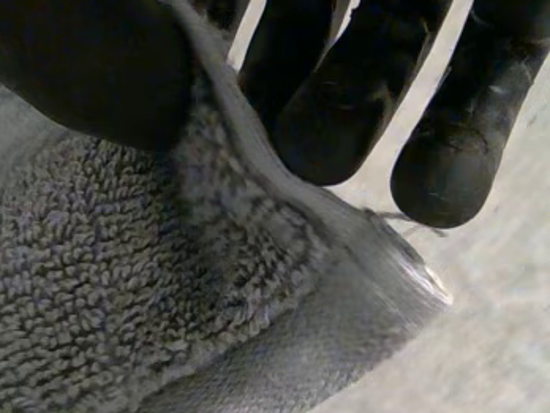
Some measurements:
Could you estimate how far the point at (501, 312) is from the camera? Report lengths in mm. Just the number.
641
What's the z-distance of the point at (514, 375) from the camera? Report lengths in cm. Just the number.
64.1
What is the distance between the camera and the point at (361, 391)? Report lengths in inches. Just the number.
27.5
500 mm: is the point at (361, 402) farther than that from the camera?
yes
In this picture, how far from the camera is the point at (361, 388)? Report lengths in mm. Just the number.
699
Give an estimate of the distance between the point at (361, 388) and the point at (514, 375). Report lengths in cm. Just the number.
16.2
